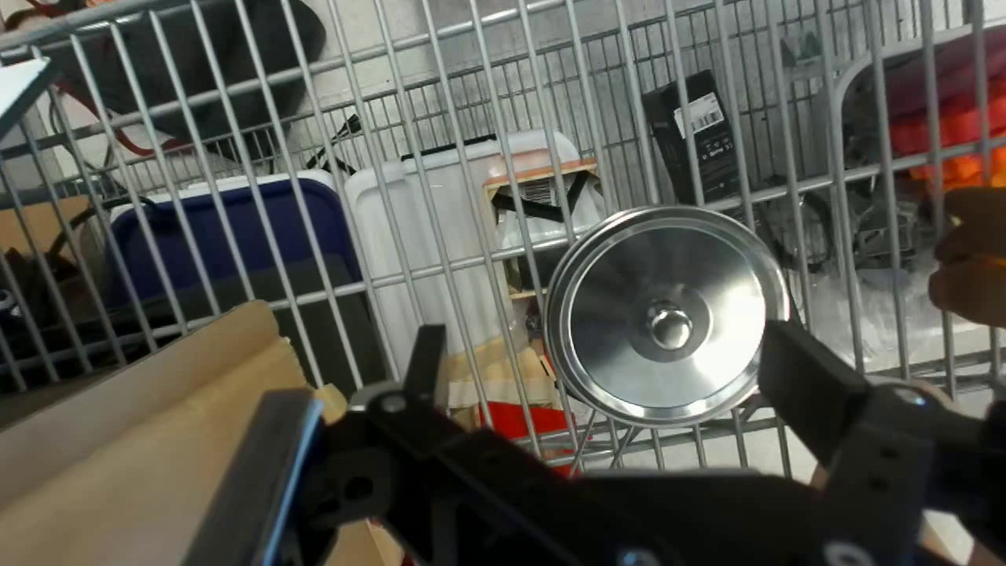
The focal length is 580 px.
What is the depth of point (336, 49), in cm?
95.3
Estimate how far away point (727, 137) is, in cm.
72.5
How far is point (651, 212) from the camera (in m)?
0.253
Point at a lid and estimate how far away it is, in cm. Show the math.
Position in the image: (669, 285)
Edges: (613, 417), (710, 210)
Apparent size = sqrt((710 - 613)**2 + (417 - 210)**2) = 229 px
Real size ~ 10.6 cm
Depth = focal length * real size / apparent size = 580 * 10.6 / 229 = 26.8 cm
